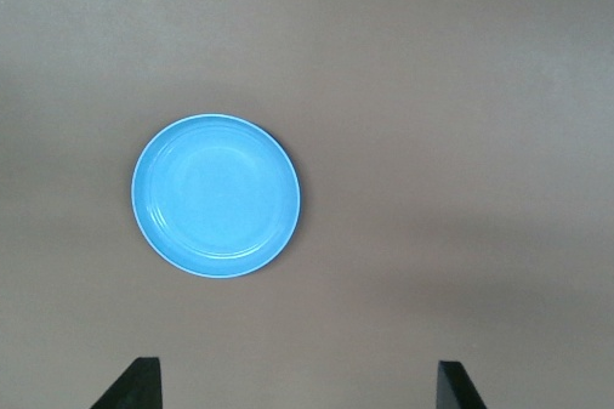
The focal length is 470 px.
**What is the remaining forward travel for the fingers to reach the light-blue plate seen at <214, 181>?**
0.406 metres

**Does the light-blue plate seen at <214, 181> lie left or right of the jaws?**
Left

**To point directly at the light-blue plate seen at <214, 181>, which way does the arm need to shift in the wrist camera view, upward or downward?**
Up

